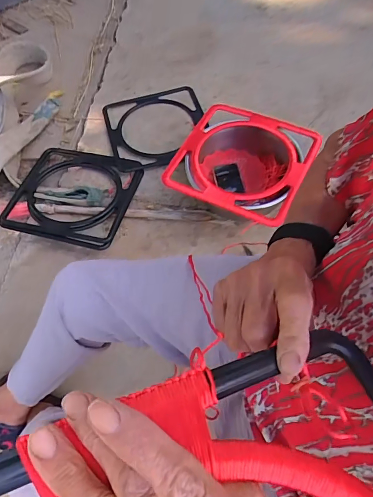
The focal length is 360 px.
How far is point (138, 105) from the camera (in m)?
1.225
